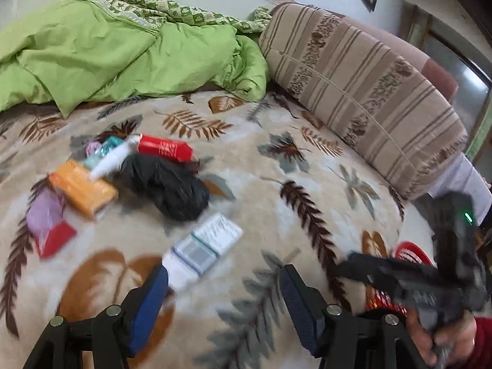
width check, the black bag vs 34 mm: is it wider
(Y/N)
Y
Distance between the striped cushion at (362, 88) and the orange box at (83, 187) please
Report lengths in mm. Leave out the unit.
695
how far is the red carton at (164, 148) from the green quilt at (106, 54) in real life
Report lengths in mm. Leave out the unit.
388
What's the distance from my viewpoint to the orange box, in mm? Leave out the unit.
210
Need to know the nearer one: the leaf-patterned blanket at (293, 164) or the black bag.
black bag
